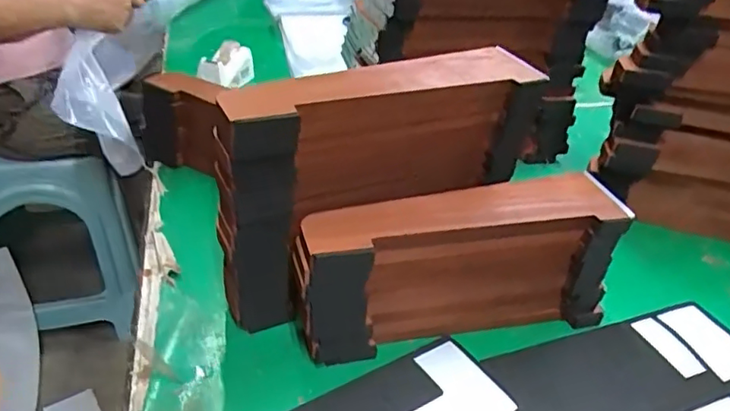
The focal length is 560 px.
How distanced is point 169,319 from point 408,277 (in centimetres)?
22.9

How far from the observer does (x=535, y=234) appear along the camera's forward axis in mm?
497

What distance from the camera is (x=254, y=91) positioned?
1.418 feet

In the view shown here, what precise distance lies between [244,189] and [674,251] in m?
0.543

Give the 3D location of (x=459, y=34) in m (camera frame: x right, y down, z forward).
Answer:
(0.114, -0.206, 0.695)

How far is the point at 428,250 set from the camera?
0.468 metres

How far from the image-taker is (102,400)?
117.8 centimetres

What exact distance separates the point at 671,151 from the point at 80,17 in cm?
101.0

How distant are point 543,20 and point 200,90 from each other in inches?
17.34

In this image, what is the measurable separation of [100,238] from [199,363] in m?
0.820

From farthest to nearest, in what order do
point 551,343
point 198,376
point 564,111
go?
point 564,111, point 551,343, point 198,376

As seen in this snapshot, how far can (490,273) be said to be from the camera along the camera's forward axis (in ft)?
1.679

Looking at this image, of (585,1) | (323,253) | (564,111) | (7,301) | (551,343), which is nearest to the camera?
(323,253)

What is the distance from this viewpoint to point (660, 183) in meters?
0.709

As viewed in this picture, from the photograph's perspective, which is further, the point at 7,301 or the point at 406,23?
the point at 7,301

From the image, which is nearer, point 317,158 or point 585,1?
point 317,158

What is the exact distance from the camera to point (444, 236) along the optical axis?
463 millimetres

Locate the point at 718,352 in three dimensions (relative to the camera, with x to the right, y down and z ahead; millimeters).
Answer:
(440, 184, 705)

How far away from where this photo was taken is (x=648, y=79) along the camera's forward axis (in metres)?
0.634

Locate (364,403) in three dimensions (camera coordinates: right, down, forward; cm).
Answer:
(-0.1, 16.0, 45.0)

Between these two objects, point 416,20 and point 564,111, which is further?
point 564,111

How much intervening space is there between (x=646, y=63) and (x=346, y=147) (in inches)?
14.64

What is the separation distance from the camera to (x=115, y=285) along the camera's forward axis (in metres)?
1.235
